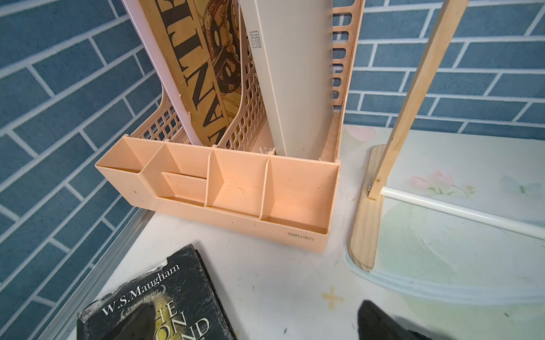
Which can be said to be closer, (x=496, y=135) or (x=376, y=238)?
(x=376, y=238)

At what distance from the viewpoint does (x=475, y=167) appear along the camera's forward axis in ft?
1.218

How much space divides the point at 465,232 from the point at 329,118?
271 millimetres

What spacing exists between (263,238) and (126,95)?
0.323m

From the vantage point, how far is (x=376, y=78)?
414mm

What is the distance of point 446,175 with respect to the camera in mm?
361

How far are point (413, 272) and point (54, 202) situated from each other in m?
0.471

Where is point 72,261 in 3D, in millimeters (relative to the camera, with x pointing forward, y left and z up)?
(282, 302, -129)

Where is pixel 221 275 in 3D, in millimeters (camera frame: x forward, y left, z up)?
(262, 68, -130)

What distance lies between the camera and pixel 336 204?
33.1 cm

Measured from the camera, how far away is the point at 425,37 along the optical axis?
362mm

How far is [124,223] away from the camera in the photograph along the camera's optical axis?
1.196ft

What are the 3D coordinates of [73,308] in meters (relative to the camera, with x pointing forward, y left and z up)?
(0.264, 0.287, -0.186)

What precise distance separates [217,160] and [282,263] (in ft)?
0.520

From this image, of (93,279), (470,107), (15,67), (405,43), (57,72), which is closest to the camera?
(15,67)

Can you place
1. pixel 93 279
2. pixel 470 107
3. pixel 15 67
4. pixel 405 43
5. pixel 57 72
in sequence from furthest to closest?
pixel 470 107, pixel 405 43, pixel 93 279, pixel 57 72, pixel 15 67

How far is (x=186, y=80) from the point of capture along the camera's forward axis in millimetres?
268

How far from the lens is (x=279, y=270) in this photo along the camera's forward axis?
0.861ft

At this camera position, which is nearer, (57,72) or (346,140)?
(57,72)

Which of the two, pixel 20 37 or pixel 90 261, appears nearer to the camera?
pixel 20 37

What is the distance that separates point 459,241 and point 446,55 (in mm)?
270

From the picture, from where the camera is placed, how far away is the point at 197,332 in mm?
211

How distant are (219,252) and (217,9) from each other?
339 mm
